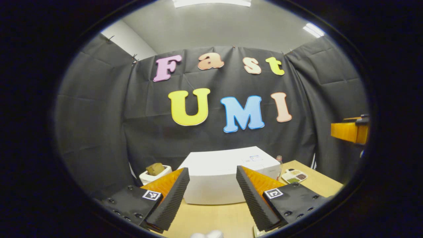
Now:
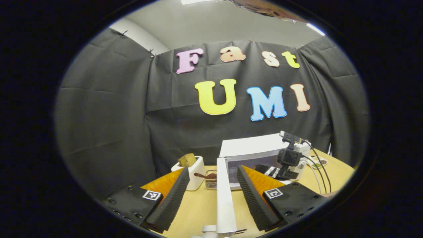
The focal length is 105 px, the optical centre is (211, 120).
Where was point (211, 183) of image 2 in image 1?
hidden
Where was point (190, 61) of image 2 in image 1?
[167, 69]
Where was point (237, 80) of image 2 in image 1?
[212, 89]
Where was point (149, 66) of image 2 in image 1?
[130, 72]
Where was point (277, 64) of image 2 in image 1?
[259, 71]
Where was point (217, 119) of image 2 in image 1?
[190, 129]
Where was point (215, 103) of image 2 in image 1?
[186, 114]
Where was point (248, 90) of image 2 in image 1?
[222, 100]
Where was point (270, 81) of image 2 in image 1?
[248, 89]
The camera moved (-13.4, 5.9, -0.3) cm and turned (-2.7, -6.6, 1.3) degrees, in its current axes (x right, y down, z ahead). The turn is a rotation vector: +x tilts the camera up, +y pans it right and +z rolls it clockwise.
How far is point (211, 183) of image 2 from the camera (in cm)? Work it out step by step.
Same point in image 1: hidden, so can't triangulate
Depth ≈ 47.9 cm
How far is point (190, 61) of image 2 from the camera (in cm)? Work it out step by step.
Same point in image 1: (167, 69)
Lens distortion: too large to triangulate
Depth ≈ 92.4 cm
